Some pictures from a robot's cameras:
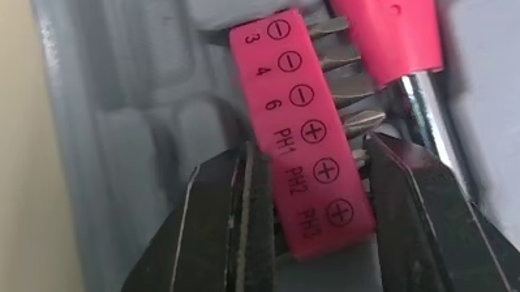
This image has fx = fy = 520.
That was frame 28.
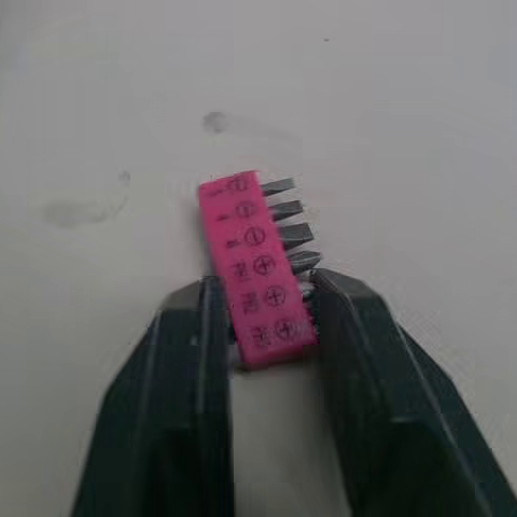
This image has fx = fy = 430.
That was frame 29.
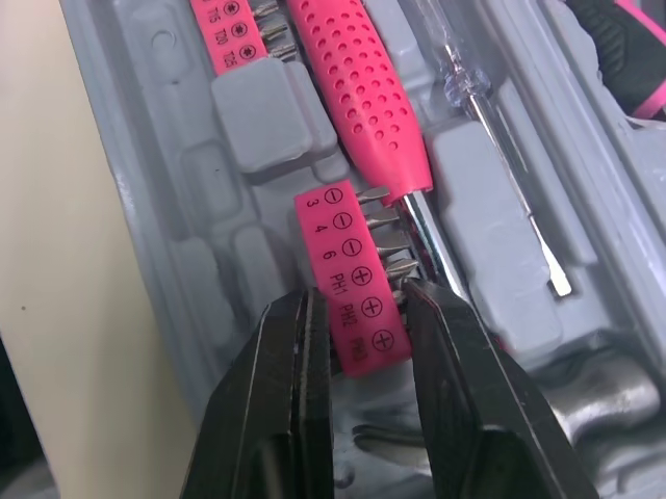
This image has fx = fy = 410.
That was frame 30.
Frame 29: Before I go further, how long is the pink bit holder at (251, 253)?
4.7cm
